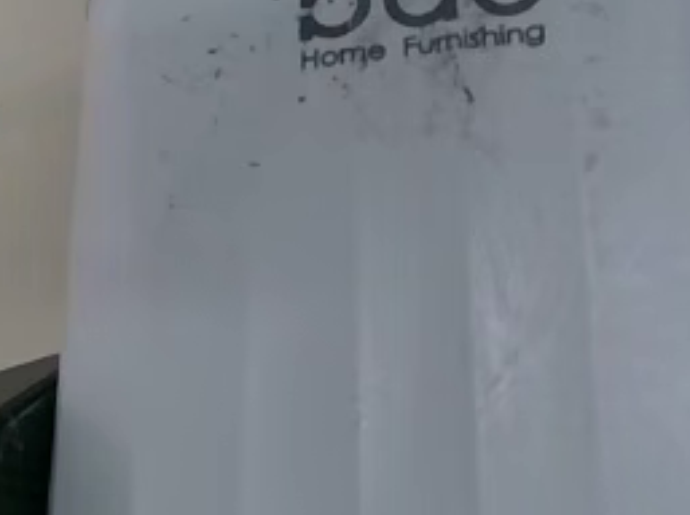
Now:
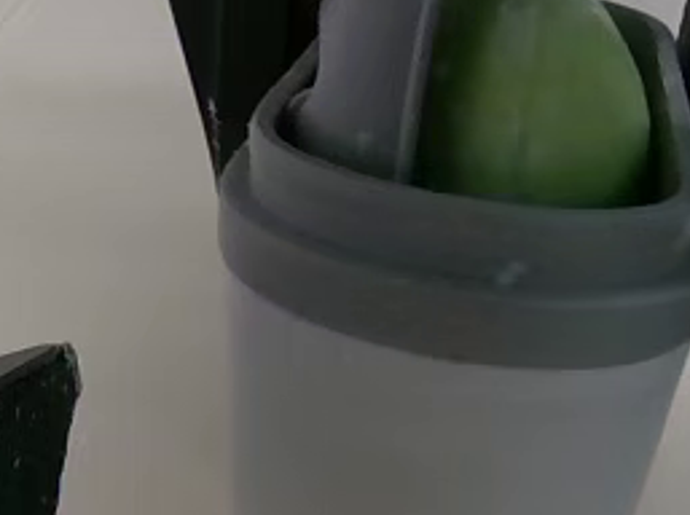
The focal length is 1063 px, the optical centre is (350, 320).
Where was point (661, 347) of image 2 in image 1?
moved
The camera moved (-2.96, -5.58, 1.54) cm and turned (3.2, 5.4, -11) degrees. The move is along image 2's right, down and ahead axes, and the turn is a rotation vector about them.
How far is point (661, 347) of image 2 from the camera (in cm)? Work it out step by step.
Same point in image 1: it moved, so can't triangulate
Depth by eye ≈ 8.9 cm
